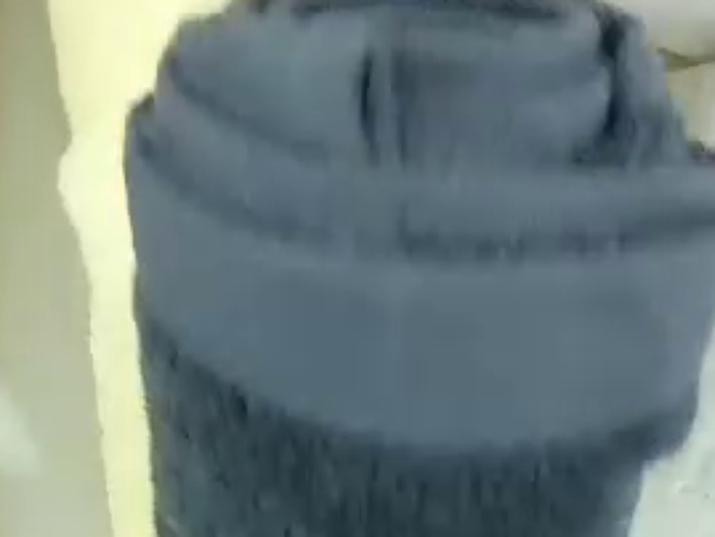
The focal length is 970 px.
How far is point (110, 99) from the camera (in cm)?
15.9
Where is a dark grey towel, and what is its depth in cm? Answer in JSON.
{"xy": [439, 235], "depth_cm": 9.7}
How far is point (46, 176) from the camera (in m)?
0.235
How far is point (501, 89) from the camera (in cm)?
9.8
